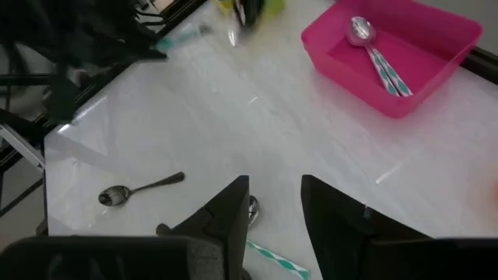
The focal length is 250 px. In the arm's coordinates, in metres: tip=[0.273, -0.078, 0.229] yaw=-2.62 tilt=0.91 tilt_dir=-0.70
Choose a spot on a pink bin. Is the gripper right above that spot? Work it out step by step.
Pink bin: pixel (436, 35)
Where the gripper would land: (338, 238)
Gap right in the picture ≈ 0.165 m
Gap up in the picture ≈ 0.237 m
Picture right, in the arm's axes = (cos(yaw), sin(yaw)) = (cos(-2.62), sin(-2.62)) = (-0.867, -0.498)
Picture up, in the arm's axes = (-sin(yaw), cos(yaw)) = (0.498, -0.867)
Move = gap right × picture right + gap up × picture up = 0.165 × (-0.867, -0.498) + 0.237 × (0.498, -0.867) = (-0.025, -0.288) m
Goal = tip + move = (0.273, -0.078) + (-0.025, -0.288) = (0.248, -0.366) m
Length of the move = √((-0.025)² + (-0.288)²) = 0.289 m
Lined up (within 0.02 m)? 0.289 ≥ 0.02, so no
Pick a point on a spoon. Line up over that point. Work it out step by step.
Spoon: pixel (373, 50)
Where the gripper would land: (338, 238)
Gap right in the picture ≈ 0.095 m
Gap up in the picture ≈ 0.263 m
Picture right, in the arm's axes = (cos(yaw), sin(yaw)) = (cos(-2.62), sin(-2.62)) = (-0.867, -0.498)
Picture up, in the arm's axes = (-sin(yaw), cos(yaw)) = (0.498, -0.867)
Move = gap right × picture right + gap up × picture up = 0.095 × (-0.867, -0.498) + 0.263 × (0.498, -0.867) = (0.049, -0.275) m
Goal = tip + move = (0.273, -0.078) + (0.049, -0.275) = (0.322, -0.353) m
Length of the move = √(0.049² + (-0.275)²) = 0.279 m
Lined up to begin with (within 0.02 m)? 0.279 ≥ 0.02, so no
